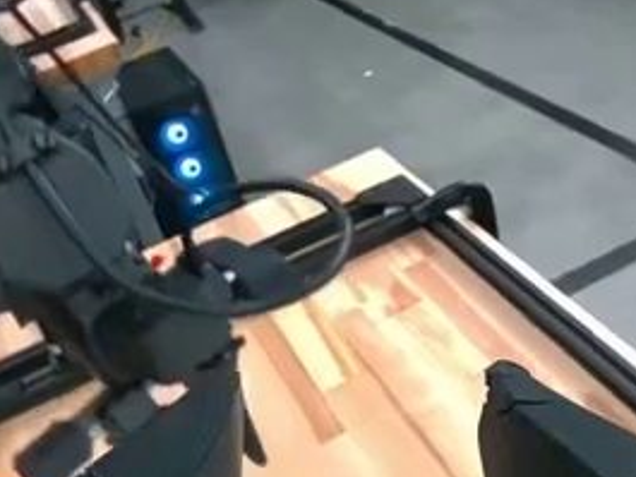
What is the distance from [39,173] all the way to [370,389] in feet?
1.246

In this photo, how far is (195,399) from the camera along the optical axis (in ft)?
0.306

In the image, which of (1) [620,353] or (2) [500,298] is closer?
(1) [620,353]

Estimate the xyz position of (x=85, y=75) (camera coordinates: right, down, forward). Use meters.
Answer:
(-0.496, -0.346, 1.672)

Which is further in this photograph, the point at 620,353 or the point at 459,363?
the point at 459,363

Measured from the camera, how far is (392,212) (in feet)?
2.701

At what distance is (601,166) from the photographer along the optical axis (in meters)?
2.393

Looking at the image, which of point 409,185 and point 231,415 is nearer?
point 231,415

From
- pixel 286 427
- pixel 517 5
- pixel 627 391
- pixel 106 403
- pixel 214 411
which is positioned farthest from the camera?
pixel 517 5

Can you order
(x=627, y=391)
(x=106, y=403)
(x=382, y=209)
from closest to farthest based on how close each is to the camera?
(x=106, y=403) → (x=627, y=391) → (x=382, y=209)

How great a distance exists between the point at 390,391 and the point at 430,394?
0.034 m

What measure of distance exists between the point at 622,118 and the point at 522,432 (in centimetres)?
270.0

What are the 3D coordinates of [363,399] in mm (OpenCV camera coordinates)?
(37, 133, 646)

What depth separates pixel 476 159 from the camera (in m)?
2.598

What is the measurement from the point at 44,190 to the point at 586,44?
3.071 meters

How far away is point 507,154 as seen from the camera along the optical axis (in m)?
2.580

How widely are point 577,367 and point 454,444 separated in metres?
0.119

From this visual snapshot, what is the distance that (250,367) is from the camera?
711 mm

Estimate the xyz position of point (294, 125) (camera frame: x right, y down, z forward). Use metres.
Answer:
(-0.098, -0.448, 3.166)

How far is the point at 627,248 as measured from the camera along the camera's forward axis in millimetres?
2059

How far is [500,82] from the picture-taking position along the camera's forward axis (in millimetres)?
3031

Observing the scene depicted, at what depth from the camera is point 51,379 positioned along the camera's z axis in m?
0.740

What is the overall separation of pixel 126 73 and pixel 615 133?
1567 millimetres
